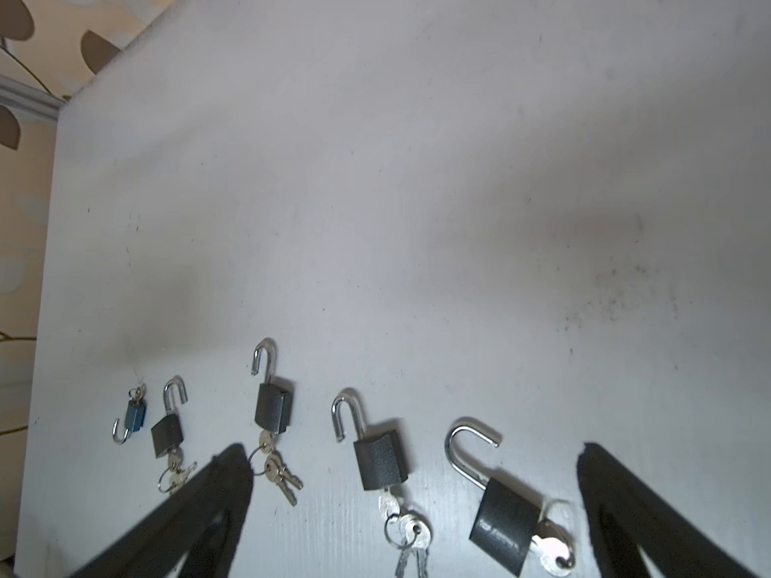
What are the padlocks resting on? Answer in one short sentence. They are resting on a flat white surface.
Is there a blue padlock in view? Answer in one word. Yes
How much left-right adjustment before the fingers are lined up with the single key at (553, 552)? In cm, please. Right by 7.1 cm
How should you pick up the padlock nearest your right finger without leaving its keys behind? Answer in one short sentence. Grip it firmly by its dark body and lift slowly, so the keys stay in the lock.
